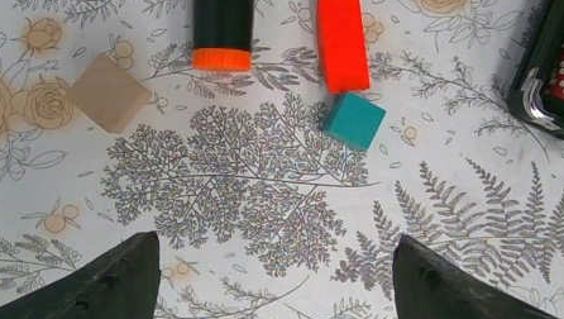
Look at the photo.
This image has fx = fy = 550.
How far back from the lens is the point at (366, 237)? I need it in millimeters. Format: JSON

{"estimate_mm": 329}

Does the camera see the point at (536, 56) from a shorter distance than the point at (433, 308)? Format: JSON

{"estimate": false}

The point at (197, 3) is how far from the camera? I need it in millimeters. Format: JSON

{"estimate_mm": 291}

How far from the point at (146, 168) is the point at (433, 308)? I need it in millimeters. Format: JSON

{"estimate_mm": 235}

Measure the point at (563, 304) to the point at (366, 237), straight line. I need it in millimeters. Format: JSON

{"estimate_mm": 138}

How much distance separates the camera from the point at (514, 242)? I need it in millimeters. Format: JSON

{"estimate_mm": 340}

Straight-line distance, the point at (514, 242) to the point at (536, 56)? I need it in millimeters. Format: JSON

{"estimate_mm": 115}

